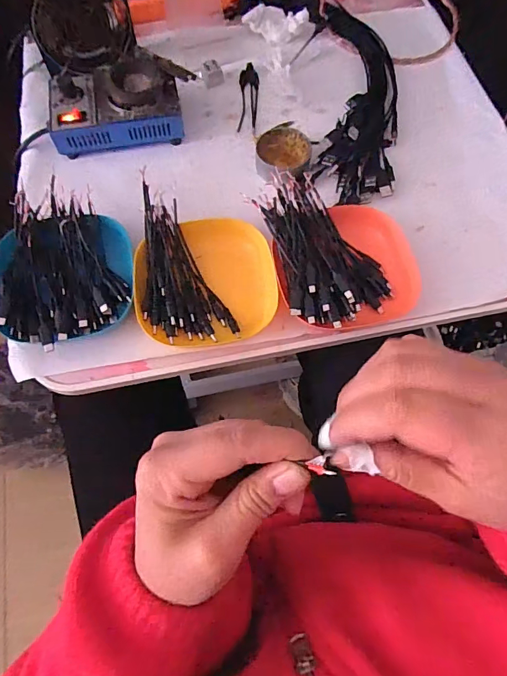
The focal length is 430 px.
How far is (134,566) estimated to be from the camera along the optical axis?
21.9 cm

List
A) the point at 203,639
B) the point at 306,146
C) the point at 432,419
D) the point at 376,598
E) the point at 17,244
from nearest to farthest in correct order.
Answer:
the point at 432,419
the point at 203,639
the point at 376,598
the point at 17,244
the point at 306,146

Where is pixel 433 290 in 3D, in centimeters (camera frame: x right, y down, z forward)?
(18.9, -5.0, 45.2)

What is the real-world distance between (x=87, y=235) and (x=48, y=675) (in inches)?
14.37

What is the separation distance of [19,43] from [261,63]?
0.335 m

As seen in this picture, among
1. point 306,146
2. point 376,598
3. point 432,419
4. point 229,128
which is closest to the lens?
point 432,419

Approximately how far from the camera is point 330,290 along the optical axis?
41.5cm

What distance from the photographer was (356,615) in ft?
0.762

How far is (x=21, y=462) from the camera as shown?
2.645 feet

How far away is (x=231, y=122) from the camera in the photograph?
0.552 meters

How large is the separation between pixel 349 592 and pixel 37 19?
2.166 feet

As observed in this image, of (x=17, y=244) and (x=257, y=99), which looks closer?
(x=17, y=244)

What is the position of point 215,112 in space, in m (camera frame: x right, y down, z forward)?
(-0.050, -0.295, 0.563)

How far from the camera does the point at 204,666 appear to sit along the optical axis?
21.5 cm

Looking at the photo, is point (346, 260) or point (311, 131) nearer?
point (346, 260)

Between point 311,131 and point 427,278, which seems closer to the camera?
point 427,278

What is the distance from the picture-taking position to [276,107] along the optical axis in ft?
1.801

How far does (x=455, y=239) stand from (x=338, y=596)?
387mm

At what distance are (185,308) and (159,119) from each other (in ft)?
0.795

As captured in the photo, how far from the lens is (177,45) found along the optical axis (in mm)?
605

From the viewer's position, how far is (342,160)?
19.59 inches

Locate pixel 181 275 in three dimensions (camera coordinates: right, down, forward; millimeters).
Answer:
(-73, -64, 437)

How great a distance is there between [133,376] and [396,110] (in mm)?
453
